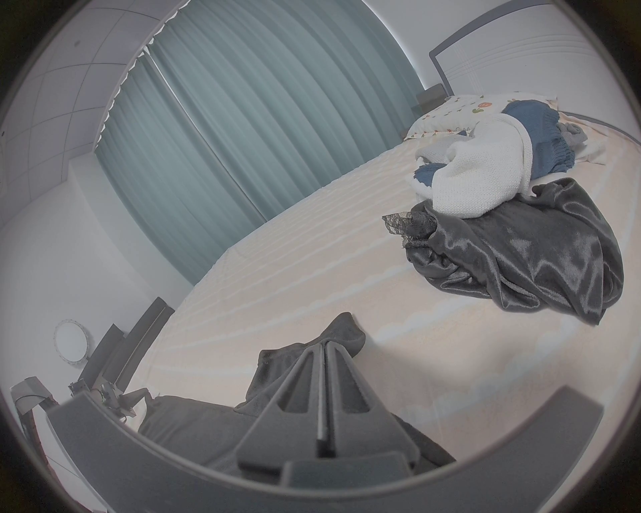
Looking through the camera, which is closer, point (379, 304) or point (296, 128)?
point (379, 304)

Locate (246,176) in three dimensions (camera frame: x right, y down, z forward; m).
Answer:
(-0.641, -0.686, 1.347)

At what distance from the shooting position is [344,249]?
0.317 meters

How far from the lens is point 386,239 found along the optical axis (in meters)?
0.266

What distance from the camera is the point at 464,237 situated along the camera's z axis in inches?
4.82

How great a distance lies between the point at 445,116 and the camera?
458mm

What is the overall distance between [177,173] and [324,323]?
6.673 feet

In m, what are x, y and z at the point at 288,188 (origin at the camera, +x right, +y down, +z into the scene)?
(-0.268, -0.573, 1.388)

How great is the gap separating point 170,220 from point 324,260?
2.226 m

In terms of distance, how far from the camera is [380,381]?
0.394 ft

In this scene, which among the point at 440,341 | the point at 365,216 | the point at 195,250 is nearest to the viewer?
the point at 440,341

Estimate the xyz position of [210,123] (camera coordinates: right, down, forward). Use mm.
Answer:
(-932, -1131, 1086)

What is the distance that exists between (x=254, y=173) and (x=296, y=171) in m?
0.361

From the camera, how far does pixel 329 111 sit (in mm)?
1045

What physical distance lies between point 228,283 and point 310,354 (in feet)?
2.053

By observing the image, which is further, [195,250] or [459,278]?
[195,250]

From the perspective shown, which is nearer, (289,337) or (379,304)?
(379,304)

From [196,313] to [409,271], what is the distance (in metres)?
0.721

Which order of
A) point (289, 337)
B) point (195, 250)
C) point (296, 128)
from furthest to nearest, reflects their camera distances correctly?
point (195, 250) → point (296, 128) → point (289, 337)

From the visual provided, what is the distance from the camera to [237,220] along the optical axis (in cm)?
157.6

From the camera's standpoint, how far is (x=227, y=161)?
127.3 cm

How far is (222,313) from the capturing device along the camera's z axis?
16.64 inches

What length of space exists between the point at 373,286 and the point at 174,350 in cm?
66.9
